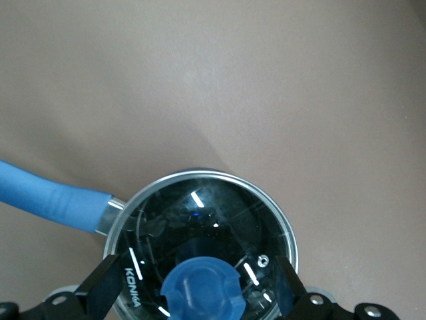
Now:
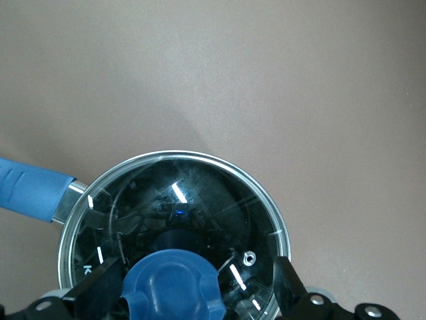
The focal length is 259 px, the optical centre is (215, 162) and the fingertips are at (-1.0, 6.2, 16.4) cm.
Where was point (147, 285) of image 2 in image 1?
[182, 285]
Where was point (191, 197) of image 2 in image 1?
[209, 203]
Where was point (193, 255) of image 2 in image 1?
[219, 261]
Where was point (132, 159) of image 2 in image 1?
[161, 179]
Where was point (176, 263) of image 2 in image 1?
[205, 267]
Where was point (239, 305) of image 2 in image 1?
[250, 295]
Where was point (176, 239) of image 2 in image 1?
[200, 245]
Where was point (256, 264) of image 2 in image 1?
[269, 265]
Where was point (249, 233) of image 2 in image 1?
[260, 238]
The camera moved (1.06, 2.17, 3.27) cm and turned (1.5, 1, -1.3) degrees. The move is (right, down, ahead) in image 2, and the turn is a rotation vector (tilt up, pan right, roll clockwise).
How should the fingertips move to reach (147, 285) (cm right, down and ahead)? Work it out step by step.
In image 1: (182, 285)
Lens distortion: small
With the camera's turn undone = (182, 285) rotated by (-1.5, -1, 1.3) degrees = (174, 293)
Parallax in x = 174 - 147 = 27 px
Pixels from centre = 174 - 215 = -41 px
Depth = (focal length * move right - pixels from centre * move ahead) / parallax = (259 * 1.06 - (-41) * 3.27) / 27 = (274.54 - (-134.07)) / 27 = 408.61 / 27 = 15.1 cm
Right of the camera = (x - centre x) * depth / focal length = (147 - 215) * 15.1 / 259 = -4.0 cm
Down from the camera = (y - centre y) * depth / focal length = (285 - 162) * 15.1 / 259 = 7.2 cm
Offset = (right, down, depth) - fingertips = (-4.0, 7.2, 15.1) - (-1.0, 6.2, 16.4) = (-3.0, 1.0, -1.3) cm
Between the fingers? maybe
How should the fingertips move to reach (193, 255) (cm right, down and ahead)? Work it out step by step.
In image 1: (219, 261)
Lens distortion: small
With the camera's turn undone = (219, 261) rotated by (-1.5, -1, 1.3) degrees = (212, 269)
Parallax in x = 212 - 193 = 19 px
Pixels from centre = 212 - 215 = -3 px
Depth = (focal length * move right - pixels from centre * move ahead) / parallax = (259 * 1.06 - (-3) * 3.27) / 19 = (274.54 - (-9.81)) / 19 = 284.35 / 19 = 15.0 cm
Right of the camera = (x - centre x) * depth / focal length = (193 - 215) * 15.0 / 259 = -1.3 cm
Down from the camera = (y - centre y) * depth / focal length = (255 - 162) * 15.0 / 259 = 5.4 cm
Offset = (right, down, depth) - fingertips = (-1.3, 5.4, 15.0) - (-1.0, 6.2, 16.4) = (-0.3, -0.8, -1.4) cm
Between the fingers? yes
